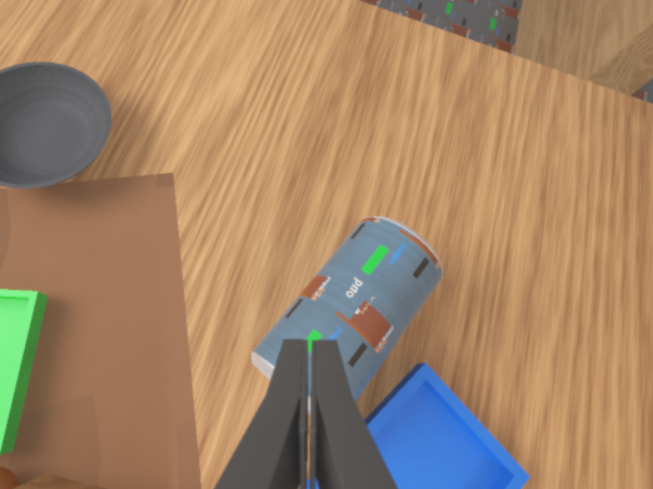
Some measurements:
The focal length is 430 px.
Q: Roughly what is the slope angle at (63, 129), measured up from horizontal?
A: 0°
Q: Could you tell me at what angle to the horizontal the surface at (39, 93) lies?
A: 40°
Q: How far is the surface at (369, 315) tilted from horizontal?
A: 11°
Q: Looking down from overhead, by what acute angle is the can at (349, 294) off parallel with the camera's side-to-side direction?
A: 52°
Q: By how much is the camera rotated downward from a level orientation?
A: 70°
